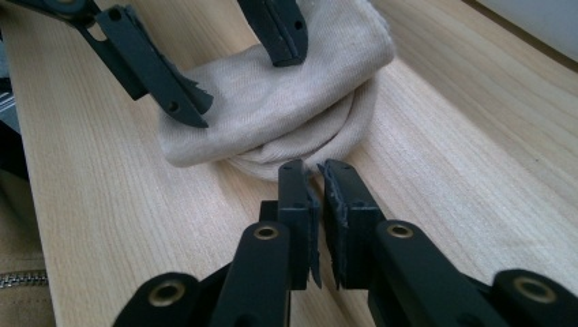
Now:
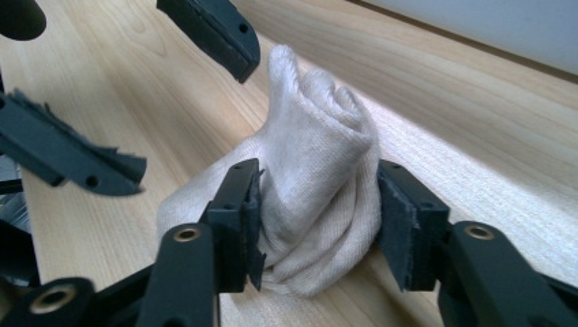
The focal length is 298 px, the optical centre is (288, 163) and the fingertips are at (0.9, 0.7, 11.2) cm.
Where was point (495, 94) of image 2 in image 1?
[481, 52]
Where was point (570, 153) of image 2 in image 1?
[525, 109]
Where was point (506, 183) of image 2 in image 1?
[468, 124]
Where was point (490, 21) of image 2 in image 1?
out of view
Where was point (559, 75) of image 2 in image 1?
[537, 46]
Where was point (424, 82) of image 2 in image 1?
[424, 31]
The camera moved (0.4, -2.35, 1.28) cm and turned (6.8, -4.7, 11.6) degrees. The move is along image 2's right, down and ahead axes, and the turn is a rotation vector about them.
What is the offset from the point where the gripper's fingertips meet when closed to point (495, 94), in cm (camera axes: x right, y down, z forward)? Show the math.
In image 1: (481, 52)
Lens distortion: small
Without the rotation = (481, 52) rotated by (-6.8, 4.7, -11.6) degrees = (484, 47)
Parallax in y = 47 - 94 = -47 px
Pixels from centre = 47 - 163 = -116 px
Depth = (focal length * move down - pixels from centre * move ahead) / parallax = (298 * (-2.35) - (-116) * 1.28) / (-47) = (-700.3 - (-148.48)) / (-47) = -551.82 / (-47) = 11.7 cm
Right of the camera = (x - centre x) * depth / focal length = (495 - 288) * 11.7 / 298 = 8.1 cm
Down from the camera = (y - centre y) * depth / focal length = (94 - 163) * 11.7 / 298 = -2.7 cm
From the fingertips = (right, down, depth) - fingertips = (8.1, -2.7, 11.7) - (0.9, 0.7, 11.2) = (7.2, -3.4, 0.5) cm
Between the fingers? no
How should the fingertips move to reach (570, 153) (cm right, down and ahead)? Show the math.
In image 1: (525, 109)
Lens distortion: small
Without the rotation = (525, 109) rotated by (-6.8, 4.7, -11.6) degrees = (548, 91)
Parallax in y = 91 - 153 = -62 px
Pixels from centre = 91 - 163 = -72 px
Depth = (focal length * move down - pixels from centre * move ahead) / parallax = (298 * (-2.35) - (-72) * 1.28) / (-62) = (-700.3 - (-92.16)) / (-62) = -608.14 / (-62) = 9.8 cm
Right of the camera = (x - centre x) * depth / focal length = (570 - 288) * 9.8 / 298 = 9.3 cm
Down from the camera = (y - centre y) * depth / focal length = (153 - 163) * 9.8 / 298 = -0.3 cm
From the fingertips = (right, down, depth) - fingertips = (9.3, -0.3, 9.8) - (0.9, 0.7, 11.2) = (8.4, -1.0, -1.4) cm
Between the fingers? no
